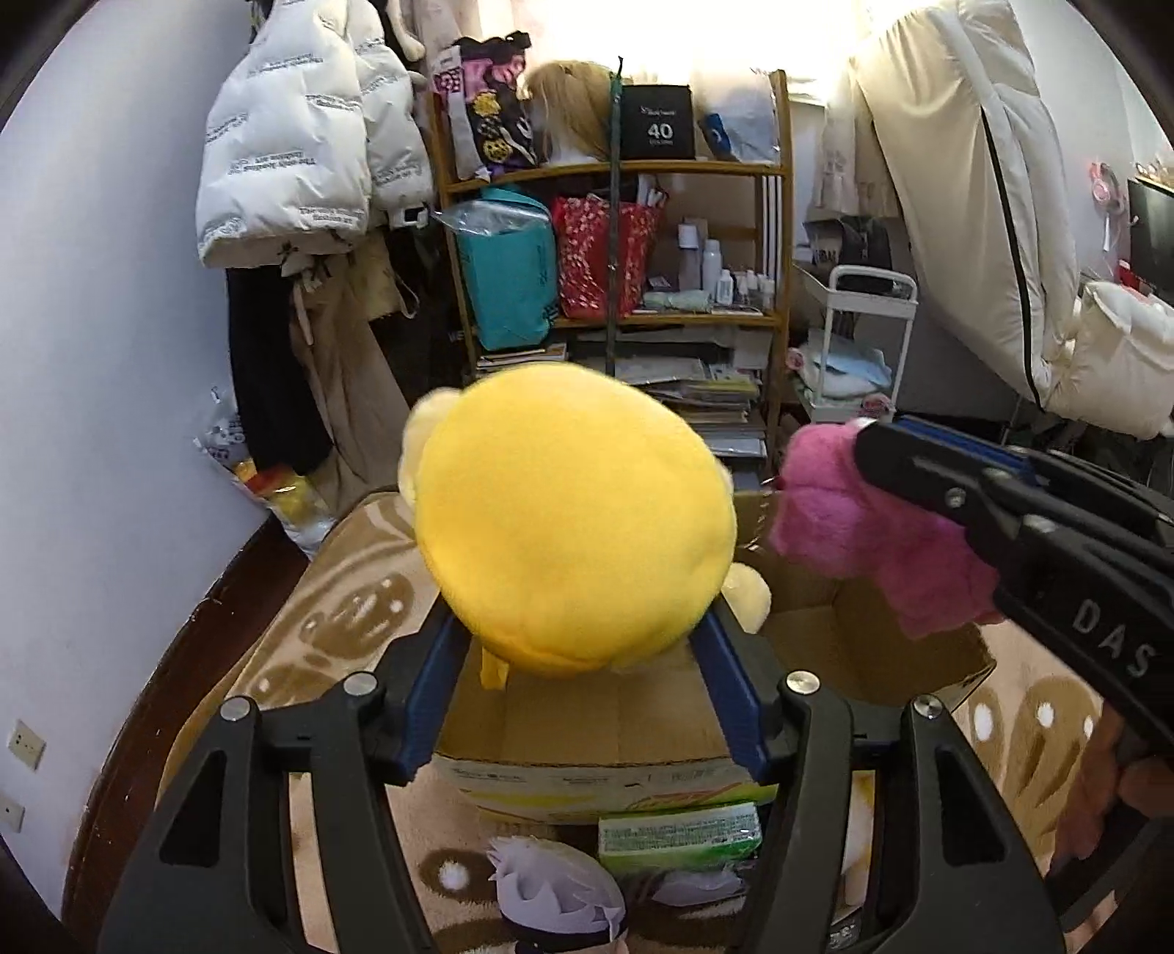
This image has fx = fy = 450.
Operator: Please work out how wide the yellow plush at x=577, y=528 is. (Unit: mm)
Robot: It's about 73 millimetres across.
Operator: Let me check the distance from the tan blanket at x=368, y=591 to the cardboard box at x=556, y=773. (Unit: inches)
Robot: Straight line: 11.5 inches.
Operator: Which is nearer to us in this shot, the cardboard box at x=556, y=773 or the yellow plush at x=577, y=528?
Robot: The yellow plush is closest.
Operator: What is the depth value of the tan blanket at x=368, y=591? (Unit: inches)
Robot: Approximately 14.3 inches.
